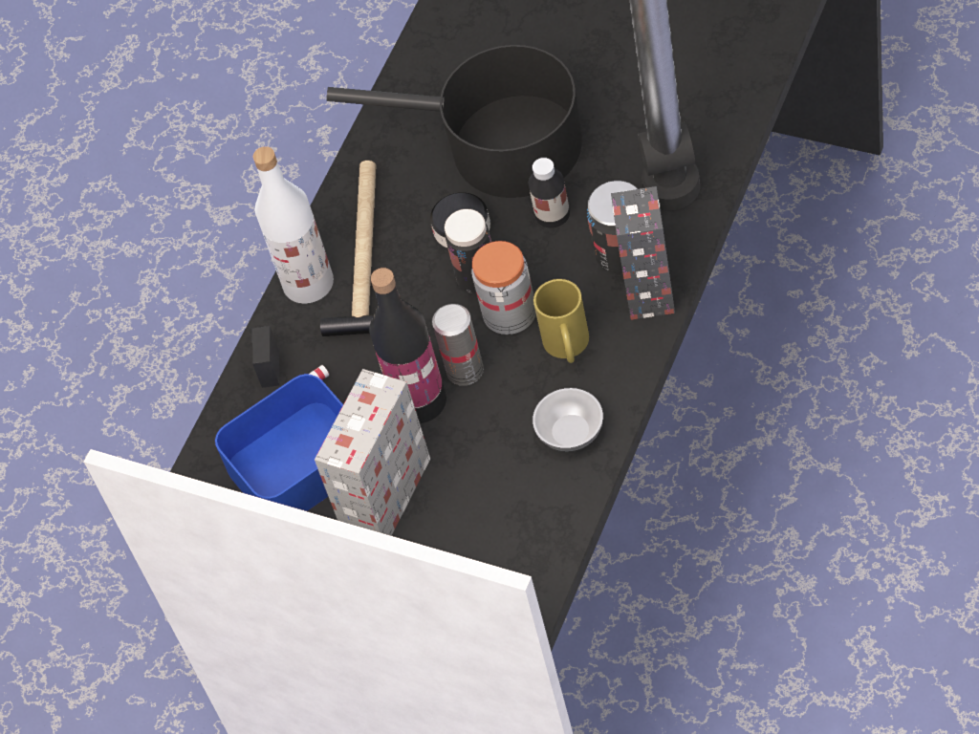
How far is the spot at (72, 299) from where the picture was taken (m)?
About 4.60 m.
How far is the bottle near (548, 194) from where the picture was taken (m)?
About 3.62 m.
How far is the box near (374, 454) from where the picture was taken (m)?
About 3.30 m.
How far is the spot at (433, 411) from where the picture was taken (m)?
About 3.52 m.
How far is the spot at (380, 406) from where the picture was taken (m)?
About 3.32 m.
How far is the spot at (328, 446) from where the picture was taken (m)?
About 3.29 m.
